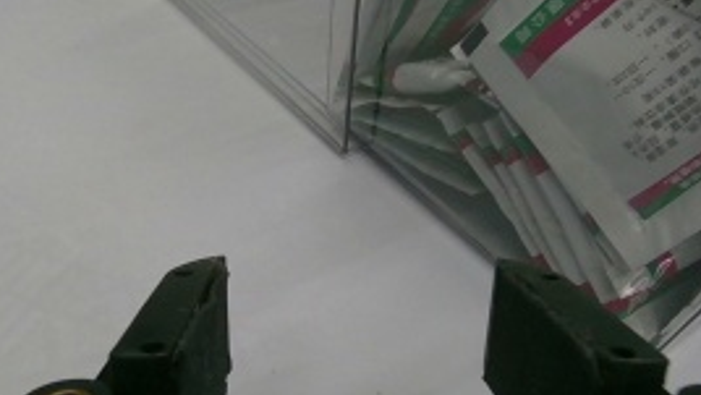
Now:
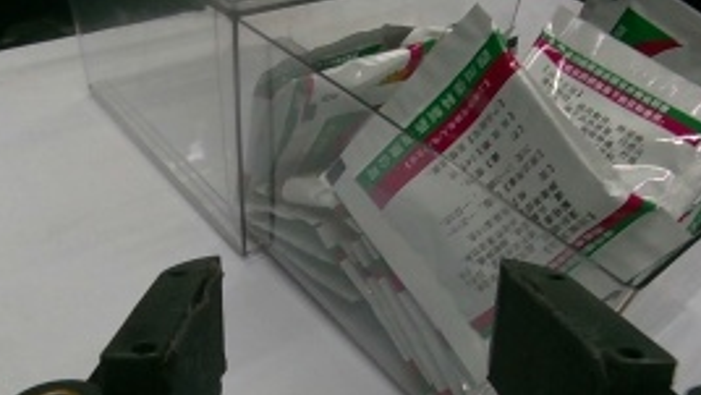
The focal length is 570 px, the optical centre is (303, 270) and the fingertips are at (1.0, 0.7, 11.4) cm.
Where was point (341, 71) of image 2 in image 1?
out of view
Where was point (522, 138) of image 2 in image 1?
out of view
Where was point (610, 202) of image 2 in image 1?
out of view
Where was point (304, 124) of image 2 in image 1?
out of view
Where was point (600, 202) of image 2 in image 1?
out of view
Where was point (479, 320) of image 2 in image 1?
[641, 198]
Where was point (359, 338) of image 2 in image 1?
[476, 236]
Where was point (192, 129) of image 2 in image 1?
[280, 31]
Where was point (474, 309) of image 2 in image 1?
[636, 186]
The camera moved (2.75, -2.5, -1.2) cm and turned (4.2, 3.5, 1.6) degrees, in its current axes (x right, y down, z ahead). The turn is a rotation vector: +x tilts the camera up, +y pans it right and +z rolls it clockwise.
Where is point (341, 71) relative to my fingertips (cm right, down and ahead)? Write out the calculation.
In image 1: out of view, so can't triangulate
Depth by eye: about 20.8 cm
Right of the camera = (x - centre x) * depth / focal length = (341 - 303) * 20.8 / 570 = 1.4 cm
Down from the camera = (y - centre y) * depth / focal length = (71 - 270) * 20.8 / 570 = -7.3 cm
From the fingertips = (right, down, depth) - fingertips = (1.4, -7.3, 20.8) - (1.0, 0.7, 11.4) = (0.4, -8.0, 9.4) cm
Is that point where the fingertips would close? no
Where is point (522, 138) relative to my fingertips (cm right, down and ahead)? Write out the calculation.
In image 1: out of view, so can't triangulate
Depth by eye: about 14.4 cm
Right of the camera = (x - centre x) * depth / focal length = (522 - 303) * 14.4 / 570 = 5.5 cm
Down from the camera = (y - centre y) * depth / focal length = (138 - 270) * 14.4 / 570 = -3.3 cm
From the fingertips = (right, down, depth) - fingertips = (5.5, -3.3, 14.4) - (1.0, 0.7, 11.4) = (4.5, -4.0, 3.0) cm
Is that point where the fingertips would close? no
